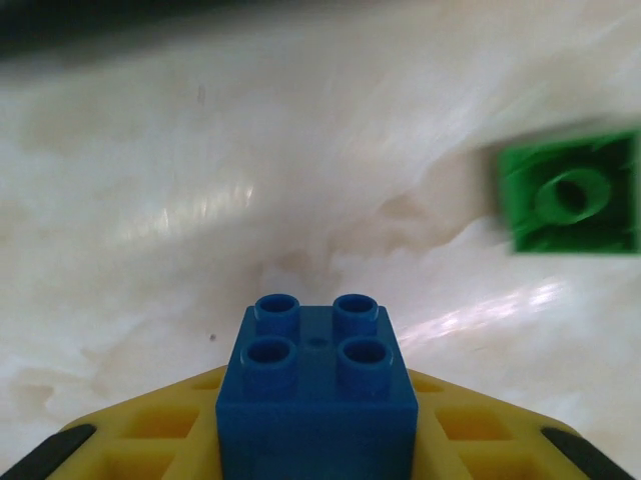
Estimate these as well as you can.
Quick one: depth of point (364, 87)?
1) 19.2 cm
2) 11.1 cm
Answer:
2) 11.1 cm
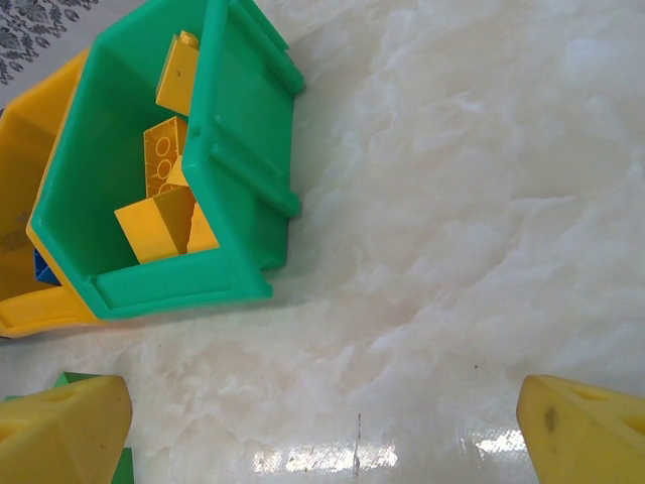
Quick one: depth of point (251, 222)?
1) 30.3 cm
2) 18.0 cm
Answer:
2) 18.0 cm
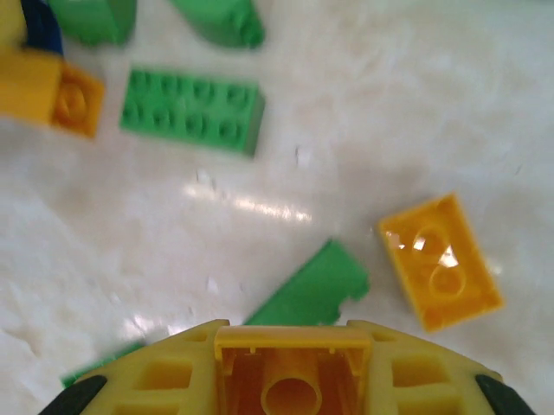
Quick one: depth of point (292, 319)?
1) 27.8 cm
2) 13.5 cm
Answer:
2) 13.5 cm
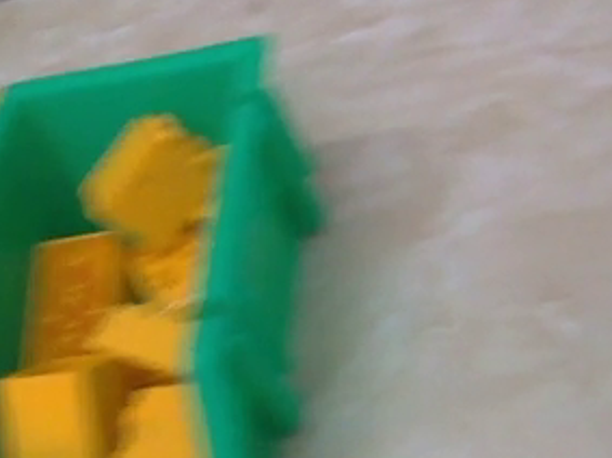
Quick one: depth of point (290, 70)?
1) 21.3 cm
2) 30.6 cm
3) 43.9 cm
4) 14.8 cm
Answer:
3) 43.9 cm
